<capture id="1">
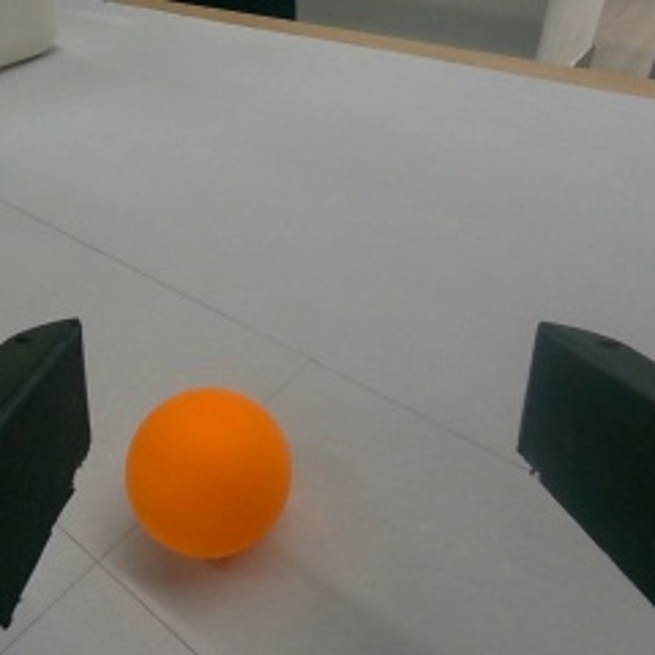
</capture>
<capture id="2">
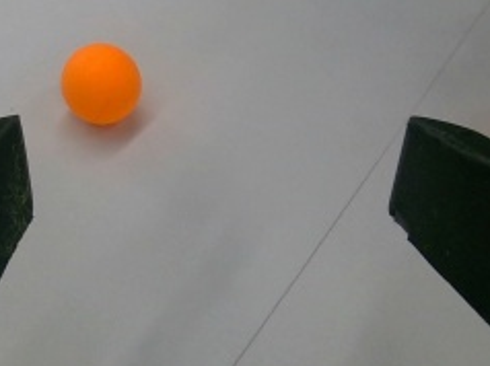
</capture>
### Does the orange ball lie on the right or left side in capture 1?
left

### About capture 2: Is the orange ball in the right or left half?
left

